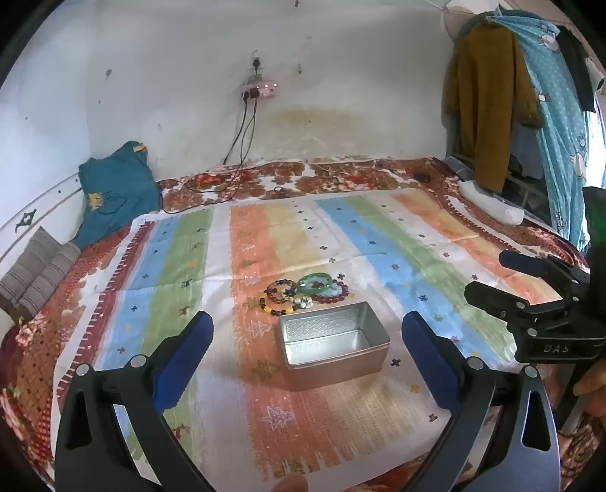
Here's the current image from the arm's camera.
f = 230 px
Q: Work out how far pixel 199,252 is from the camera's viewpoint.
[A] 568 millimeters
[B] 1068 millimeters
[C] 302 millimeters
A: A
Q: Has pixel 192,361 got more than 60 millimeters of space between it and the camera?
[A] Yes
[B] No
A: A
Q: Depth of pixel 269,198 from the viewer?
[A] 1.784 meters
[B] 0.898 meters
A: B
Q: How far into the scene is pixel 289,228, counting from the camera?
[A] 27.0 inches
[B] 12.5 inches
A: A
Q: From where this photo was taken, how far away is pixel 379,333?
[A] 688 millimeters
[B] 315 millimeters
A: B
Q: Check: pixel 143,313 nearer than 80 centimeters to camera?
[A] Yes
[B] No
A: A
